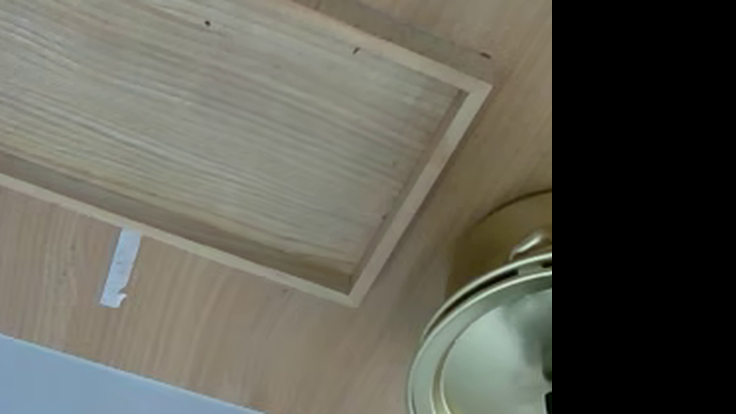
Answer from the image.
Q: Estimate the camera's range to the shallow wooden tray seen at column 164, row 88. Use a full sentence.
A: In camera coordinates, the shallow wooden tray seen at column 164, row 88 has a depth of 37.4 centimeters.
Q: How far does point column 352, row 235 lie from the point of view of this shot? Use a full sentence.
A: The camera depth at point column 352, row 235 is 41.6 centimeters.
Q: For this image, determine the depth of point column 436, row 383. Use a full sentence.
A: Along the camera's viewing axis, point column 436, row 383 is 38.5 centimeters out.
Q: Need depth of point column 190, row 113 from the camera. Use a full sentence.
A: From the viewpoint of this photo, point column 190, row 113 is 38.2 centimeters away.
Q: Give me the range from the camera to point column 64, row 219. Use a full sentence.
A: The estimated depth of point column 64, row 219 from the camera is 45.3 centimeters.
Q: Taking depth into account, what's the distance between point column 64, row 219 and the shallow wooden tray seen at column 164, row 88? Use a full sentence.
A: Point column 64, row 219 and the shallow wooden tray seen at column 164, row 88 are 12.0 centimeters apart.
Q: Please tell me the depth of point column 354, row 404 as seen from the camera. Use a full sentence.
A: The z-distance from the camera to point column 354, row 404 is 52.3 centimeters.
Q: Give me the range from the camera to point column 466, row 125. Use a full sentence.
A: The distance between the lens and point column 466, row 125 is 34.1 centimeters.
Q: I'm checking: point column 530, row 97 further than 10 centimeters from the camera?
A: yep
